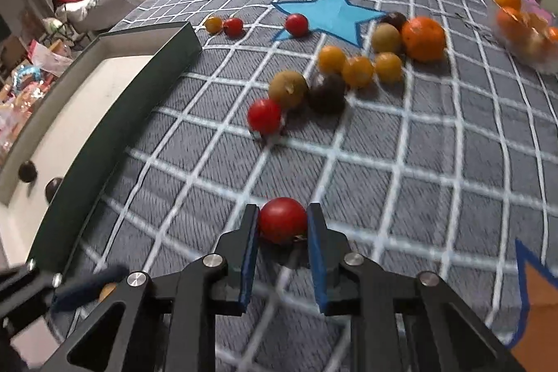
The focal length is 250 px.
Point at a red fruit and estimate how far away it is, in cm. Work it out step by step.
Position in the image: (281, 219)
Edges: (282, 197), (282, 243)
Size in the image = 243 - 197 = 46 px
Real size ~ 2.2 cm
Distance from the camera = focal length * real size / size in the image = 250 * 2.2 / 46 = 12.0 cm
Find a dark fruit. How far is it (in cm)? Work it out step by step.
Position in the image: (327, 89)
Edges: (326, 73), (326, 113)
Size in the image = 113 - 73 = 40 px
Real size ~ 2.6 cm
Distance from the camera = focal length * real size / size in the image = 250 * 2.6 / 40 = 16.2 cm
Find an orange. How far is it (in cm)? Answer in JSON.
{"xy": [423, 35], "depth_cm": 15.5}
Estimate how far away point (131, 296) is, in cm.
5.7
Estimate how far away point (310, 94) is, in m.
0.157
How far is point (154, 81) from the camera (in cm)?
19.1
